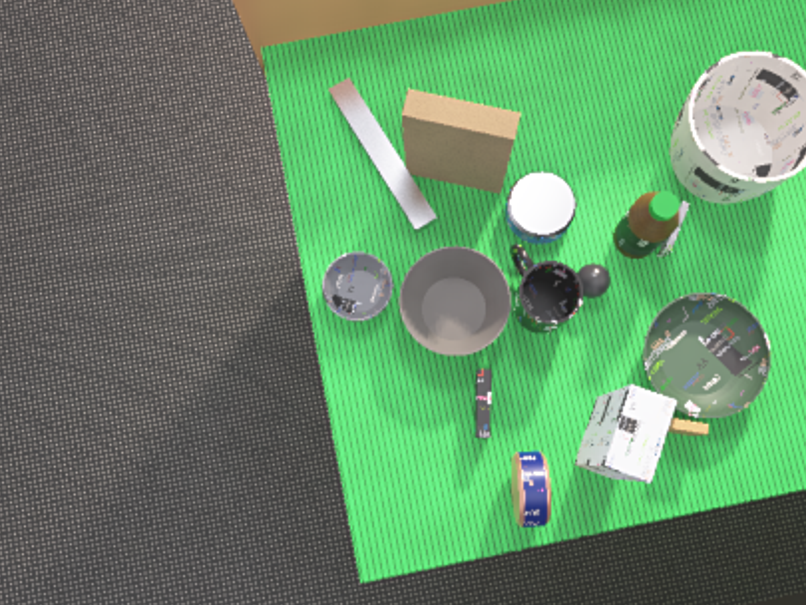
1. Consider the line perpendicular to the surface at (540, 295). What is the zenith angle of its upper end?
0°.
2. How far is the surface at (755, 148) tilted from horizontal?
0°.
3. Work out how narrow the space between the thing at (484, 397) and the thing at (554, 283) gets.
7 cm.
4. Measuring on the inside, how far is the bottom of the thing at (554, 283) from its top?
8 cm.
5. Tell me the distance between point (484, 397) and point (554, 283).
17 cm.
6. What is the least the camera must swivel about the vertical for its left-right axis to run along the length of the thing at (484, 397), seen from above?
88°.
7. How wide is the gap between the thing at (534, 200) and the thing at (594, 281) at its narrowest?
5 cm.
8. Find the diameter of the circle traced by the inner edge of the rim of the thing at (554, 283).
7 cm.
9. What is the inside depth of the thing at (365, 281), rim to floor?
3 cm.
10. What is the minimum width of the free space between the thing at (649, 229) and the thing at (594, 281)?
4 cm.
